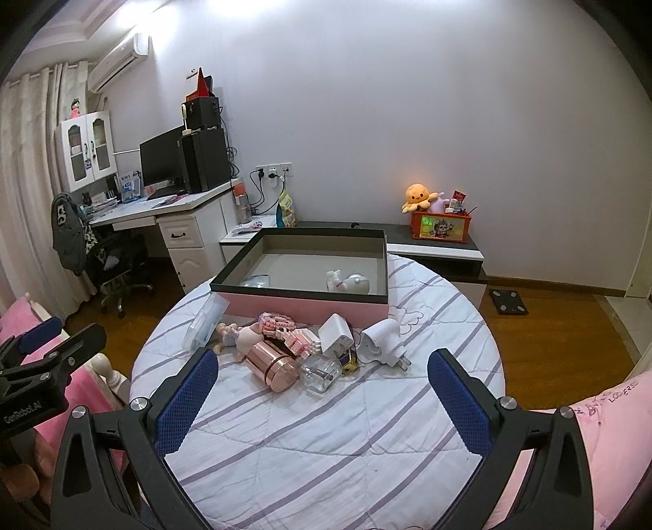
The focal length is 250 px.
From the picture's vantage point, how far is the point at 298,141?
1339mm

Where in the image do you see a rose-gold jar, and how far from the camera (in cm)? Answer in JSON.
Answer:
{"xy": [275, 365], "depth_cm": 26.7}

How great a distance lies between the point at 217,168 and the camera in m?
1.33

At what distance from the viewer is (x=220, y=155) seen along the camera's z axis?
132.7cm

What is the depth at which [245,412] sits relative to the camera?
0.25 metres

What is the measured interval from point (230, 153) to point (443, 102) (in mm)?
1363

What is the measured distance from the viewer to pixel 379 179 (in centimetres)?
137.2

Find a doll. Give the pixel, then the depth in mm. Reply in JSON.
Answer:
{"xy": [240, 336], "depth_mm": 317}

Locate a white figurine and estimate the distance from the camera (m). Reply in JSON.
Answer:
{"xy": [348, 282], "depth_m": 0.379}

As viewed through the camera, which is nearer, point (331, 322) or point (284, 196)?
point (331, 322)

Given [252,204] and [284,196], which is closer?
[284,196]

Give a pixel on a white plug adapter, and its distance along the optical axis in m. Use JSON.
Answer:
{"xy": [381, 341], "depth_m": 0.284}

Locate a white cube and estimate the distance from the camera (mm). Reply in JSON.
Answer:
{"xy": [336, 334], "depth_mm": 307}

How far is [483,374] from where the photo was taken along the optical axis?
258 millimetres

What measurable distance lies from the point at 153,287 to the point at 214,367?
2184 millimetres

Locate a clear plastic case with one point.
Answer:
[204,322]

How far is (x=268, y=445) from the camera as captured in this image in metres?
0.22

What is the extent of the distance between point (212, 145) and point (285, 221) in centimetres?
66.0

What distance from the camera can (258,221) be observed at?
5.043ft

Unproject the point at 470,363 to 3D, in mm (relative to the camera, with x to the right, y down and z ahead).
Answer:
(197, 110, 278)

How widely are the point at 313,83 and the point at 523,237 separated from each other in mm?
1679

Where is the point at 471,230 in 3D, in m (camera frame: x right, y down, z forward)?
(0.968, -0.315, 1.394)
